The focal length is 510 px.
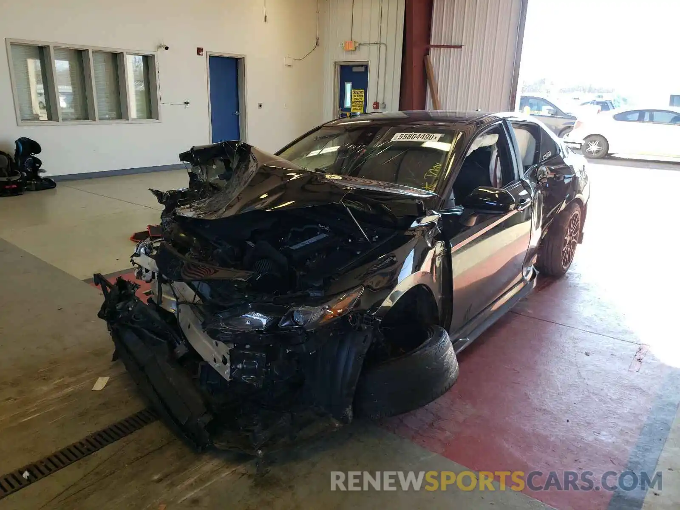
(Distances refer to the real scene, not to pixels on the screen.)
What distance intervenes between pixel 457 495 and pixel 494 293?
4.70 ft

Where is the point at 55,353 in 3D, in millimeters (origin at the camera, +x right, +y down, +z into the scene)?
(-1782, 618, 3170)

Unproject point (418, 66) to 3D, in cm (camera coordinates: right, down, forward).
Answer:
(181, -434, 1170)

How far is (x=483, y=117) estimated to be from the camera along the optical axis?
3.30m

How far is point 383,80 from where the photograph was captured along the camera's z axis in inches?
486

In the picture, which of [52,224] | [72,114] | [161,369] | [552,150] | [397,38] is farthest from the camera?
[397,38]

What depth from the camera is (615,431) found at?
8.38 feet

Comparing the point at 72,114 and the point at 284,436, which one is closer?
the point at 284,436

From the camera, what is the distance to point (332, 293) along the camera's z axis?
2.11 metres

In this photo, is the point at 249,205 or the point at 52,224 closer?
the point at 249,205

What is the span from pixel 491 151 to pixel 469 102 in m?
8.83

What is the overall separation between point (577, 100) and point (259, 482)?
59.9ft

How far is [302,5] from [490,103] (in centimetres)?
537

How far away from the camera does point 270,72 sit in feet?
40.6

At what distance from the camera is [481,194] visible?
270cm

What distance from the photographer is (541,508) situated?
2062mm

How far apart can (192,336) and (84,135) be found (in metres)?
8.46

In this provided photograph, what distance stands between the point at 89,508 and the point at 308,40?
42.2 ft

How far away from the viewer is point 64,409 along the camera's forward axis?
8.66 ft

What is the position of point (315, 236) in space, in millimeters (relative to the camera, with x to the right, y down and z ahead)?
(-121, -94, 2512)

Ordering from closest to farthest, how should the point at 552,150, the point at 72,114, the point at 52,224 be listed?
the point at 552,150 < the point at 52,224 < the point at 72,114

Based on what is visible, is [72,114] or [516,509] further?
[72,114]

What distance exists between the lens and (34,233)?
589cm
